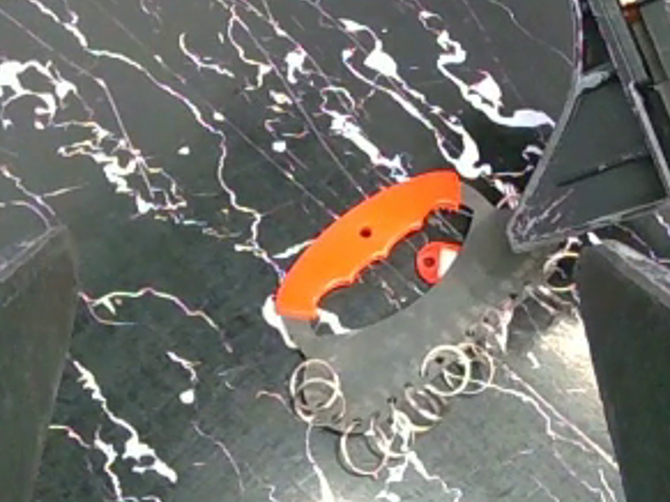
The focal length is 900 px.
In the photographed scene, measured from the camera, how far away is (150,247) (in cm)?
43.8

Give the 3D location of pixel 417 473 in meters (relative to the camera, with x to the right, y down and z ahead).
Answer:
(0.037, 0.097, 0.412)

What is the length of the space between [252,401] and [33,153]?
0.167 m

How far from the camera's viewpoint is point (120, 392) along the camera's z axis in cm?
41.0

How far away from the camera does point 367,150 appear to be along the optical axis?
473 mm

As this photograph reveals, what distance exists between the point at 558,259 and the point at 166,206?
20.0 centimetres

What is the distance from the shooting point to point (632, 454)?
13.2 cm

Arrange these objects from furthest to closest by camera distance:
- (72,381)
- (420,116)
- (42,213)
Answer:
(420,116) > (42,213) > (72,381)

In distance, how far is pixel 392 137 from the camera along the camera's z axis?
1.569 feet

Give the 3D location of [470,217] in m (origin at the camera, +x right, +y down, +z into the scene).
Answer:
(0.070, -0.018, 0.465)

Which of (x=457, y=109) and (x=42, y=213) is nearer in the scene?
(x=42, y=213)

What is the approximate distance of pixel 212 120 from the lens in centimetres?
46.9

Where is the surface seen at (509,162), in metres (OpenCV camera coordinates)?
(0.094, -0.048, 0.481)

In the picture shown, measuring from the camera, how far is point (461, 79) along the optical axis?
49.9 cm

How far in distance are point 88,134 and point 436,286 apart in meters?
0.192

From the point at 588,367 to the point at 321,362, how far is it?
0.129 m

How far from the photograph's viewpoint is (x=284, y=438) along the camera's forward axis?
1.348ft

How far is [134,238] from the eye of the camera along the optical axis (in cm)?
43.9

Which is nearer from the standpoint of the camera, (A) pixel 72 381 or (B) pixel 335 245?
(A) pixel 72 381

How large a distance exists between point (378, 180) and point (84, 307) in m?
0.159

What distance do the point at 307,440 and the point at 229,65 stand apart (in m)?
0.203

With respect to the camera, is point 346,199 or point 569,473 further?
point 346,199

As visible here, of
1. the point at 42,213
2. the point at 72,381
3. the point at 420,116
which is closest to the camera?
the point at 72,381
